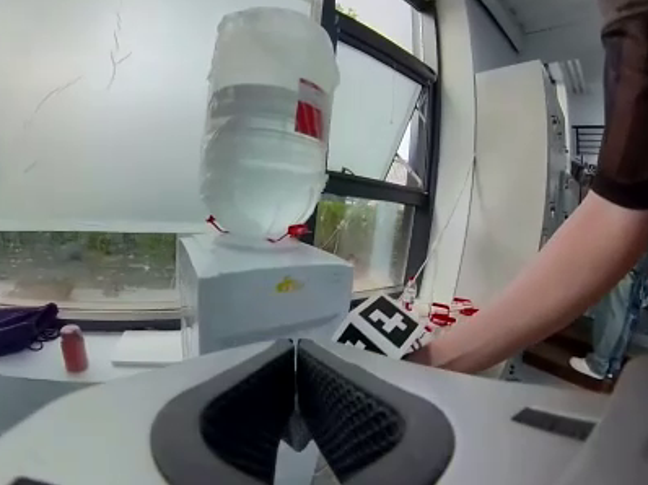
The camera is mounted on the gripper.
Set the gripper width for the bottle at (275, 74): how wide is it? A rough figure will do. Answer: 23 cm
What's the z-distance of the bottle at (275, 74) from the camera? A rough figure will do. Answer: 39 cm
